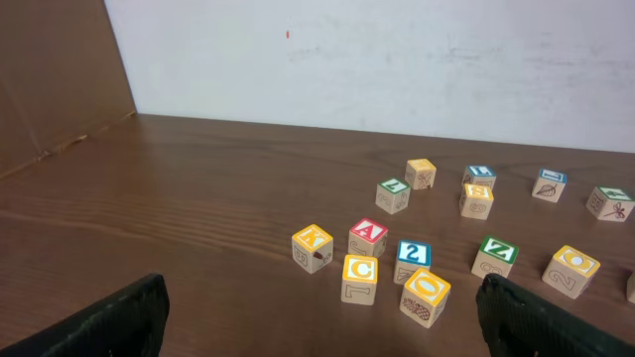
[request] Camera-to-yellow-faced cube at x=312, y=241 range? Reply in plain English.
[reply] The yellow-faced cube at x=312, y=241 sits about 31.0 cm away.
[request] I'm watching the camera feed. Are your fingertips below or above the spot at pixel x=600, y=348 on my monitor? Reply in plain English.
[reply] The fingertips appear above the spot at pixel x=600, y=348 in the photo.
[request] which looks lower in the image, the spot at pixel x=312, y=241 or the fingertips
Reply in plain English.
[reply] In the image, the fingertips appear lower than the spot at pixel x=312, y=241.
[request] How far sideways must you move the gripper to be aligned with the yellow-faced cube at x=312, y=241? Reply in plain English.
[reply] Roughly 0.7 cm left for the yellow-faced cube at x=312, y=241.
